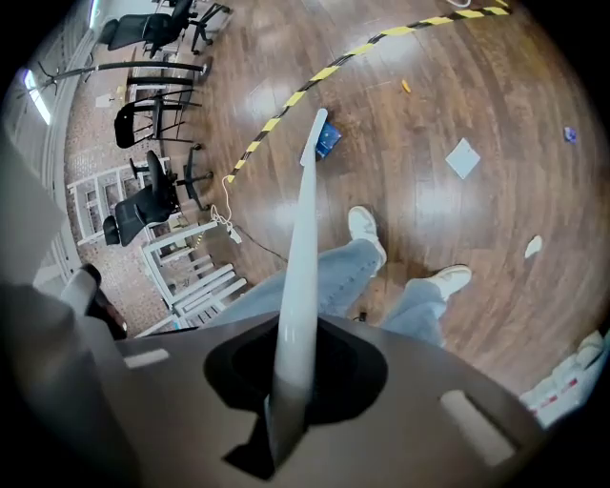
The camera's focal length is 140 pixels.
**Question:** By how much does the camera's distance to the point at 180,227 exceed its distance to the point at 331,195?
**Answer:** ~144.6 centimeters

**Question:** distance from camera to the point at 215,274?
**Answer:** ~137.3 centimeters

**Question:** What distance is the point at 423,222 from the camera at?
**Answer:** ~41.8 centimeters

